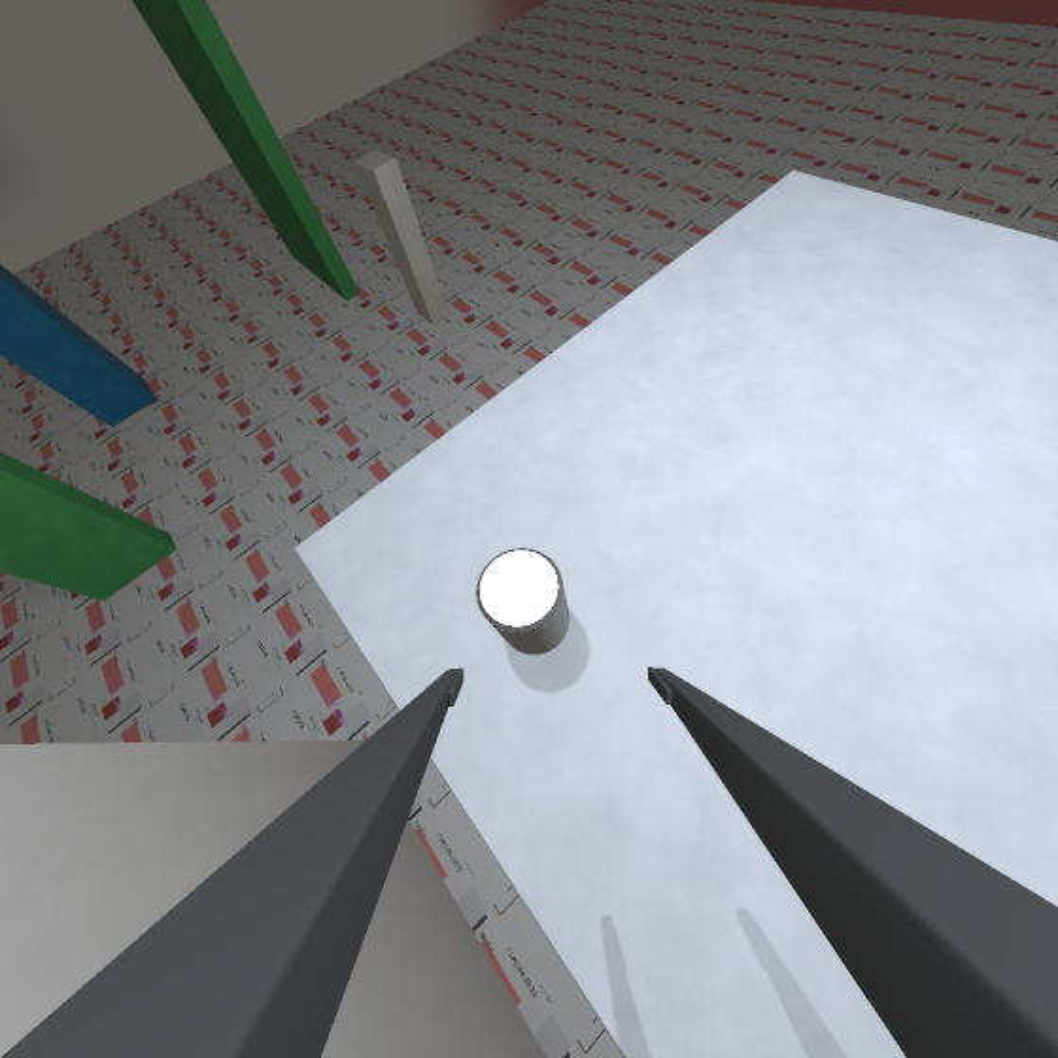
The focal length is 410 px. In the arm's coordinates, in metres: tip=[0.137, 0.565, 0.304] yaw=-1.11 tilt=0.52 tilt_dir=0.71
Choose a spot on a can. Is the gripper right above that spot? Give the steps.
Can: at (524, 599)
Spot straight below the gripper: (579, 712)
Offset right in the picture ≈ -0.036 m
Offset up in the picture ≈ 0.079 m
Picture right, in the arm's axes = (cos(yaw), sin(yaw)) = (cos(-1.11), sin(-1.11)) = (0.445, -0.896)
Picture up, in the arm's axes = (-sin(yaw), cos(yaw)) = (0.896, 0.445)
Move = offset right × picture right + offset up × picture up = -0.036 × (0.445, -0.896) + 0.079 × (0.896, 0.445) = (0.055, 0.067) m
New position = tip + move = (0.137, 0.565) + (0.055, 0.067) = (0.192, 0.632) m
Distance to move = √(0.055² + 0.067²) = 0.087 m
Lined up (within 0.02 m)? 0.087 ≥ 0.02, so no
